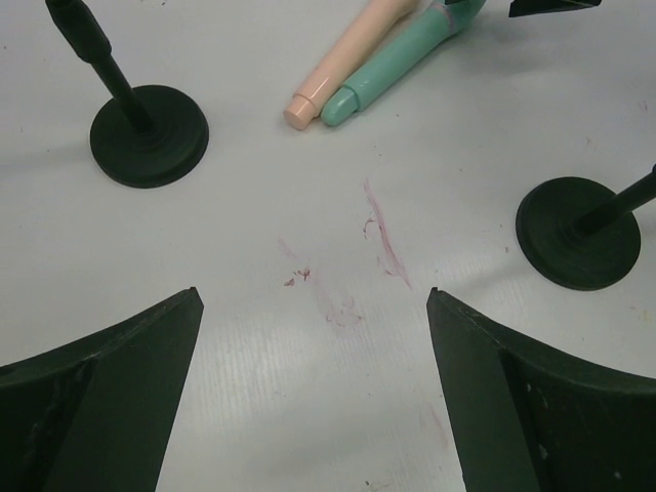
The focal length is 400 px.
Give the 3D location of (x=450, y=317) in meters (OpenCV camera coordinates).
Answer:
(0.037, 0.020, 0.124)

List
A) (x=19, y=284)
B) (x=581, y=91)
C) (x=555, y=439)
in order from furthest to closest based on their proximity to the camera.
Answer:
1. (x=581, y=91)
2. (x=19, y=284)
3. (x=555, y=439)

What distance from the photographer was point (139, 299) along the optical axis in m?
0.343

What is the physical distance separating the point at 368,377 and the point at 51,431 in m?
0.278

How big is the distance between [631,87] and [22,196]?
63.4cm

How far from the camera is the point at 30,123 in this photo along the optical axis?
0.397 metres

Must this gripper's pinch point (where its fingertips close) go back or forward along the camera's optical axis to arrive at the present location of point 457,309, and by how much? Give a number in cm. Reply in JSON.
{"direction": "back", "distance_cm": 2.7}

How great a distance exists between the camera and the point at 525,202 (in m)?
0.374

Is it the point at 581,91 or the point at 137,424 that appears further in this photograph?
the point at 581,91

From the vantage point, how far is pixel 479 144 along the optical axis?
404mm

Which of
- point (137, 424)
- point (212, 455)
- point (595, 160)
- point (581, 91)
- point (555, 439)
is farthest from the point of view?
point (581, 91)

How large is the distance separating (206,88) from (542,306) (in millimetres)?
390

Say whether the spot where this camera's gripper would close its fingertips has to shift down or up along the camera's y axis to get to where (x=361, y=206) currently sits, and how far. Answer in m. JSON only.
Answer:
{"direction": "up", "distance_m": 0.060}

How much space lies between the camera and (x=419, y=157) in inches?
15.62

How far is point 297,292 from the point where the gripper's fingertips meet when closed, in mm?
202

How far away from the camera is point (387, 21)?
0.419 metres

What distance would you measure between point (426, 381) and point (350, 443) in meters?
0.078

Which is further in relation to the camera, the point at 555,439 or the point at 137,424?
the point at 137,424

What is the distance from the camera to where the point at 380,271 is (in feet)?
1.172

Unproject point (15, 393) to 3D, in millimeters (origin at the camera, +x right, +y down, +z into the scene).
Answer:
(-50, 23, 63)

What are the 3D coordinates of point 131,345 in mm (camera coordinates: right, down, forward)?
(-49, 24, 99)

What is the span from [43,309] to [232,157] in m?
0.211

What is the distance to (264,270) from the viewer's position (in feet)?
1.162

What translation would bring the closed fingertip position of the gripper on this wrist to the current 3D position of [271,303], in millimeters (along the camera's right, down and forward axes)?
(-45, 27, 196)

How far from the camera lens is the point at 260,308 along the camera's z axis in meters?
0.343

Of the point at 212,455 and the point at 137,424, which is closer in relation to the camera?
the point at 137,424

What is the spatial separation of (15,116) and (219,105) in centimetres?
20.4
